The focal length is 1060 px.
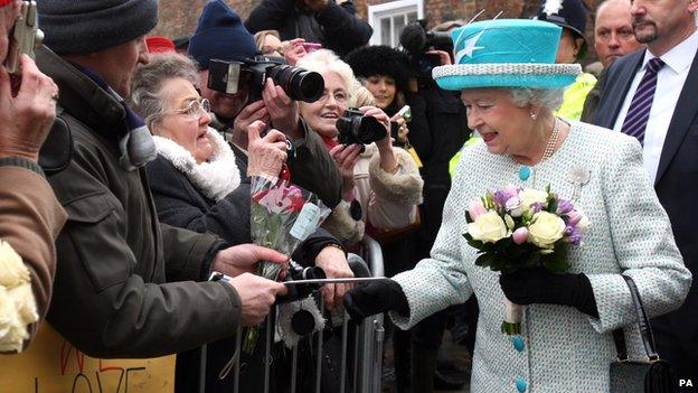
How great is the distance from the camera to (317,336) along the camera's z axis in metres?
4.24

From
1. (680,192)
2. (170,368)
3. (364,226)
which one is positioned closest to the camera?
(170,368)

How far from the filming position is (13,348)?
211 centimetres

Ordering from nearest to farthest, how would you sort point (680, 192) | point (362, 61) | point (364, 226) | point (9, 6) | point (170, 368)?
point (9, 6), point (170, 368), point (680, 192), point (364, 226), point (362, 61)

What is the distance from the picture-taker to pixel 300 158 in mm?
4297

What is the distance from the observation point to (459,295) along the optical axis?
147 inches

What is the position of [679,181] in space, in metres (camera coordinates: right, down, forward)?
(1.32, -0.06, 4.24)

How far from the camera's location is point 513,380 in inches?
136

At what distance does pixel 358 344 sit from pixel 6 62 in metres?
2.34

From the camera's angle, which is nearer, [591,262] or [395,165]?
[591,262]

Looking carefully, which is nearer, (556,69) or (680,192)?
(556,69)

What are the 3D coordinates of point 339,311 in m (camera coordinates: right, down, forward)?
(-0.04, 0.46, 4.23)

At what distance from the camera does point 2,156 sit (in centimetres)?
229

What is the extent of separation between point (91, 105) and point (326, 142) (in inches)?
94.5

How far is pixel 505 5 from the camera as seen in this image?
35.4 ft

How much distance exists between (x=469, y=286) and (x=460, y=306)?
3142mm

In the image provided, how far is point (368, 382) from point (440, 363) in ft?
9.66

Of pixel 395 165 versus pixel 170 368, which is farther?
pixel 395 165

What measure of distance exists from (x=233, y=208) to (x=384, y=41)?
984 centimetres

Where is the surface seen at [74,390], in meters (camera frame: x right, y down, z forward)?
(-0.72, 0.51, 2.78)

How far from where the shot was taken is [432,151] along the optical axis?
677 centimetres

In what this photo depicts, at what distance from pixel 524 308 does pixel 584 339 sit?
0.21 m

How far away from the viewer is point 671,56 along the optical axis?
4566 millimetres
